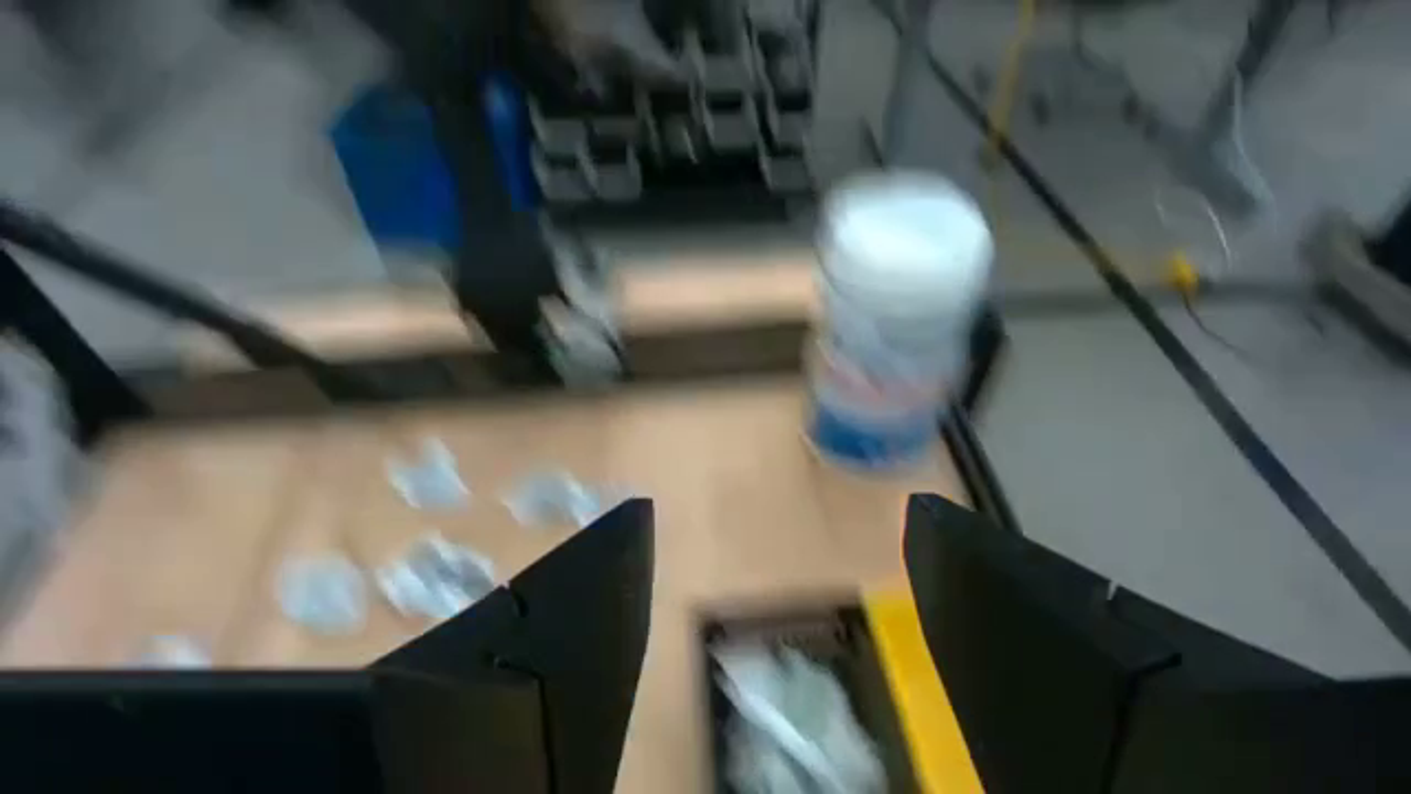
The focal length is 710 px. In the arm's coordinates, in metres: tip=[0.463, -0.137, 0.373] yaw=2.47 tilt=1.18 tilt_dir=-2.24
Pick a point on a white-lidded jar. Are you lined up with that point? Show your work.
White-lidded jar: at (905, 232)
Spot straight below the gripper: below the picture
Offset right in the picture ≈ 0.121 m
Offset up in the picture ≈ 0.367 m
Picture right, in the arm's axes = (cos(yaw), sin(yaw)) = (cos(2.47), sin(2.47)) = (-0.783, 0.622)
Picture up, in the arm's axes = (-sin(yaw), cos(yaw)) = (-0.622, -0.783)
Move = offset right × picture right + offset up × picture up = 0.121 × (-0.783, 0.622) + 0.367 × (-0.622, -0.783) = (-0.323, -0.212) m
Goal = tip + move = (0.463, -0.137) + (-0.323, -0.212) = (0.140, -0.349) m
Length of the move = √((-0.323)² + (-0.212)²) = 0.386 m
Lined up (within 0.02 m)? 0.386 ≥ 0.02, so no
